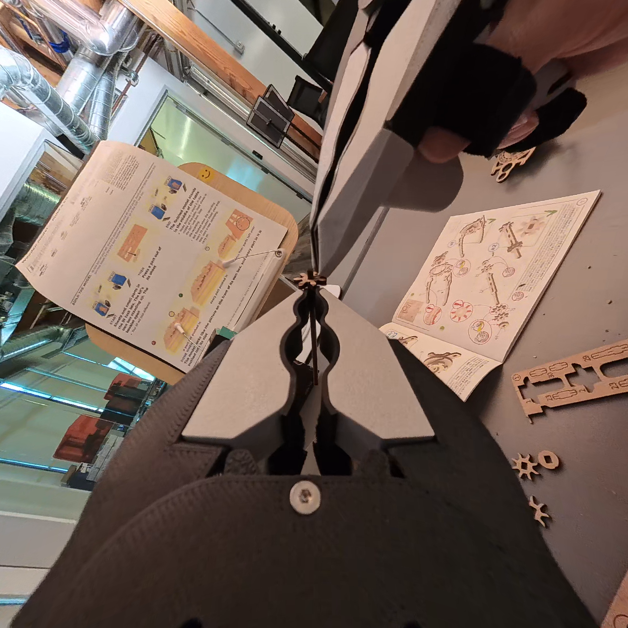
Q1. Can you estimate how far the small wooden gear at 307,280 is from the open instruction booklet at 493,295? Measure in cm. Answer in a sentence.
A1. The 3D distance between the open instruction booklet at 493,295 and the small wooden gear at 307,280 comes to 19.6 cm.

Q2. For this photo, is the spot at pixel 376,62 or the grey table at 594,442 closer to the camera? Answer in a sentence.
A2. Comparing how far the spot at pixel 376,62 and the grey table at 594,442 are from the camera, the nearer is the spot at pixel 376,62.

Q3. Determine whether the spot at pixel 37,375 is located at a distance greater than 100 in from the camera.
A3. yep

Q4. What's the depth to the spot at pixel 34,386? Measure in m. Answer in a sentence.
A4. The spot at pixel 34,386 is at a depth of 4.258 m.

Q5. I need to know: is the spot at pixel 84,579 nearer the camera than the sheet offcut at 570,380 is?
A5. yep

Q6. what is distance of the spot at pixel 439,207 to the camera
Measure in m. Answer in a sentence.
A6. Seen from the camera, the spot at pixel 439,207 lies at a depth of 0.125 m.

